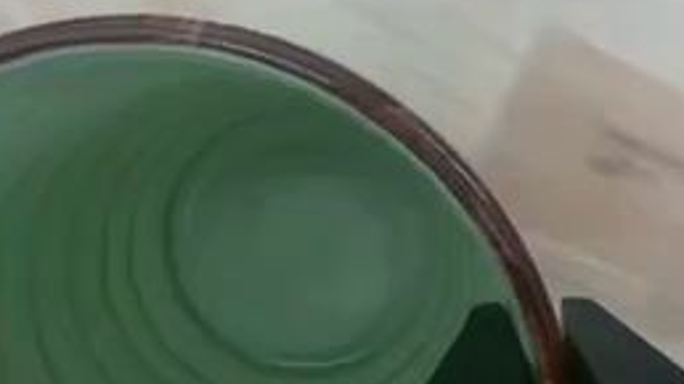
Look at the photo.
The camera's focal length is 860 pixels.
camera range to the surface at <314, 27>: 19.7 cm
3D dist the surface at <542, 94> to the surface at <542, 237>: 3.4 cm
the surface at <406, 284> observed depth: 17.3 cm
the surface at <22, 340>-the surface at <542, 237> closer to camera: the surface at <22, 340>
